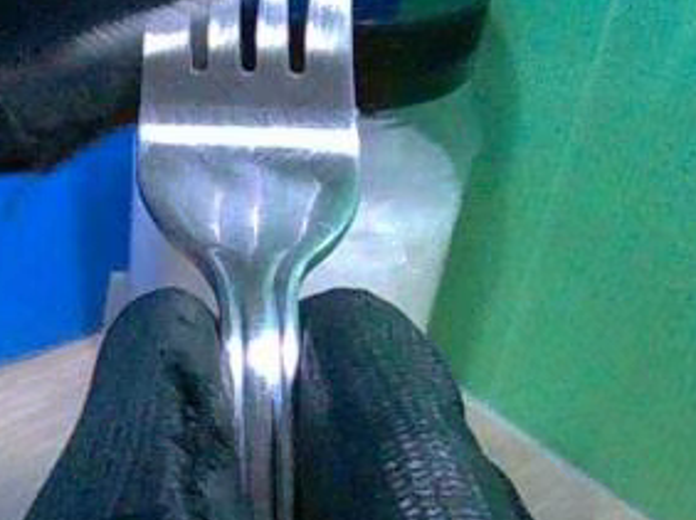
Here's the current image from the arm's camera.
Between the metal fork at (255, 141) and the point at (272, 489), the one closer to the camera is the point at (272, 489).
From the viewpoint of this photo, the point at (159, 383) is 75 mm away.
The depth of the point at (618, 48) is 285 mm.
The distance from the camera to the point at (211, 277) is 107 mm.
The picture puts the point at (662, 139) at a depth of 285 mm.
